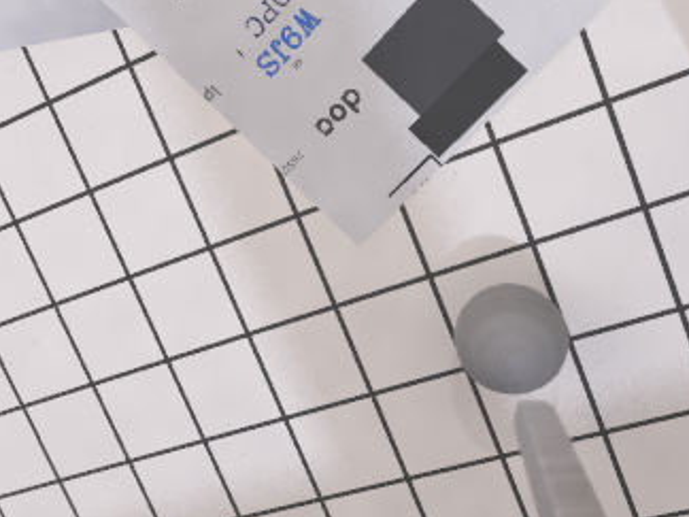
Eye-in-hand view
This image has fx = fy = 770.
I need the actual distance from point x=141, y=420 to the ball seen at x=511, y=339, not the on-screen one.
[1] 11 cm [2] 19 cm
[2] 19 cm
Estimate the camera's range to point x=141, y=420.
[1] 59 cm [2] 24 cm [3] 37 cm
[3] 37 cm
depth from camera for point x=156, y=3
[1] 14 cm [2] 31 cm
[2] 31 cm
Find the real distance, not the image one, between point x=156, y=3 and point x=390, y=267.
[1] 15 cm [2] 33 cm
[1] 15 cm
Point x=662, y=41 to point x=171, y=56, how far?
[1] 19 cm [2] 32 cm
[1] 19 cm
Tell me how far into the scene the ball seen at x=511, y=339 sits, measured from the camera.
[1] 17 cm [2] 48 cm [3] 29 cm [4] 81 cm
[3] 29 cm
